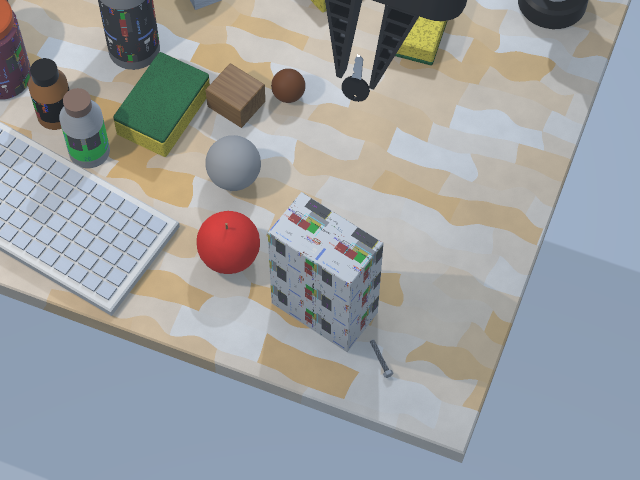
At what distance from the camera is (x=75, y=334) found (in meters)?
2.376

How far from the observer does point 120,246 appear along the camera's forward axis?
5.535 feet

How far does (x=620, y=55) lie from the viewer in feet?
8.612

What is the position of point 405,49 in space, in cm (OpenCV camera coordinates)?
(10.0, -22.4, 180.8)

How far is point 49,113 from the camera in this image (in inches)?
68.78

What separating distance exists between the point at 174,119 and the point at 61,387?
73.0cm

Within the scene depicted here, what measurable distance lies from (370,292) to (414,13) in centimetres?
41.0

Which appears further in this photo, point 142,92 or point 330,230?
point 142,92

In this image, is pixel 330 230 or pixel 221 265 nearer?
pixel 330 230

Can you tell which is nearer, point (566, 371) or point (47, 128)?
point (47, 128)

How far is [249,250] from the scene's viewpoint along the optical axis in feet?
5.414

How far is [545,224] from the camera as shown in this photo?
67.75 inches

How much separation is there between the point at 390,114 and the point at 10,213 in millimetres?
448

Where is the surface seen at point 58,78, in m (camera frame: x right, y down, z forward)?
(-0.292, -0.180, 1.719)

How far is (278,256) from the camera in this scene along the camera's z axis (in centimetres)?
156.0

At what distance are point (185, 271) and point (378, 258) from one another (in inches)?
10.05

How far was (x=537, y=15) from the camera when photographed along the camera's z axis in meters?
1.829
